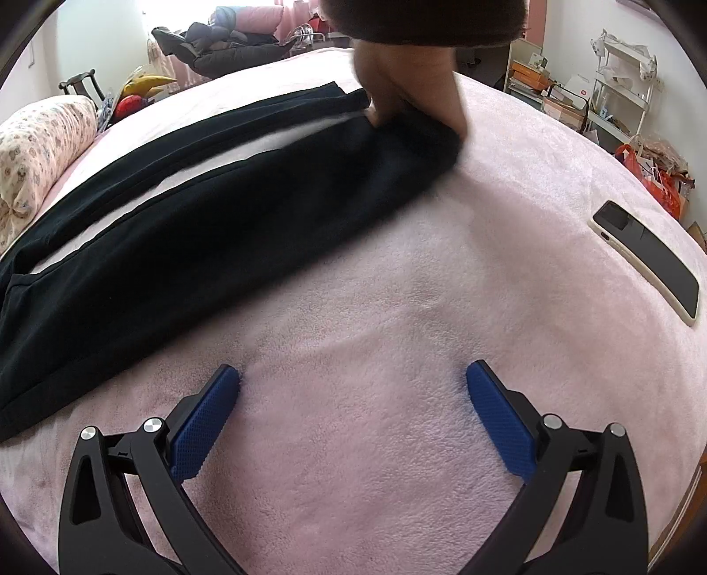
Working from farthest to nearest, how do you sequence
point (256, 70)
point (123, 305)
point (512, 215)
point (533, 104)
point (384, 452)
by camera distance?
point (533, 104) → point (256, 70) → point (512, 215) → point (123, 305) → point (384, 452)

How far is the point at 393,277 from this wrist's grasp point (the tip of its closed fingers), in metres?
0.046

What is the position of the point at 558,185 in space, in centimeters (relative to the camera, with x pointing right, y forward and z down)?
(19.5, 19.0, -9.7)

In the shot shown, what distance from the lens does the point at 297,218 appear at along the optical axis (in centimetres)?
15.0

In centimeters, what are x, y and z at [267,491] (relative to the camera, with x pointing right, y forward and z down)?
(-3.1, 7.6, 7.5)

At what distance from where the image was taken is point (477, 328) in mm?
114

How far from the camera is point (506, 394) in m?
0.075

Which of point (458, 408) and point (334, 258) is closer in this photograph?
point (458, 408)

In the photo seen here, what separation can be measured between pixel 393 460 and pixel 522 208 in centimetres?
18.4

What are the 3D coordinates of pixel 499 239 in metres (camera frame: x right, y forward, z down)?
(0.090, 0.148, -0.030)

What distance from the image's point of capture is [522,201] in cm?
17.2

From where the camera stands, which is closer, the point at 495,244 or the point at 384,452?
the point at 384,452

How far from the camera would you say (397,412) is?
9.5cm

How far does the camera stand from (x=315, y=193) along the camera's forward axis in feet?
0.532

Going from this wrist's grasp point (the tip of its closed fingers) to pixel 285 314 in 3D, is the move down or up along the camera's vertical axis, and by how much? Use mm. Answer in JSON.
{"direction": "up", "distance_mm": 25}

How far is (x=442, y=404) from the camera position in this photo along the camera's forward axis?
0.095 meters

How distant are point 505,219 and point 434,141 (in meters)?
0.075

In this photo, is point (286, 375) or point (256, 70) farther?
point (256, 70)

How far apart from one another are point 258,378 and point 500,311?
115 mm

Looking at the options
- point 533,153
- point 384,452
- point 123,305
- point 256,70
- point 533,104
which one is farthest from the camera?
point 533,104

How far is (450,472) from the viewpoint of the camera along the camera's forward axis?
0.079m

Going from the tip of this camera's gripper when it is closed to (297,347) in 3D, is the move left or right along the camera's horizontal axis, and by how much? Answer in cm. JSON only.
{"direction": "left", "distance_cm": 2.5}

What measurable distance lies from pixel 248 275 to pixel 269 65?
104.6 centimetres

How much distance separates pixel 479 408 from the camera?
87mm

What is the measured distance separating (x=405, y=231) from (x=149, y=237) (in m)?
0.152

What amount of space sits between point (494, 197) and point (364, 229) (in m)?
0.104

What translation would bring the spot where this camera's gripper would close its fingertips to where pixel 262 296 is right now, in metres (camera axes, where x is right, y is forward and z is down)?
(-0.046, 0.000, -0.033)
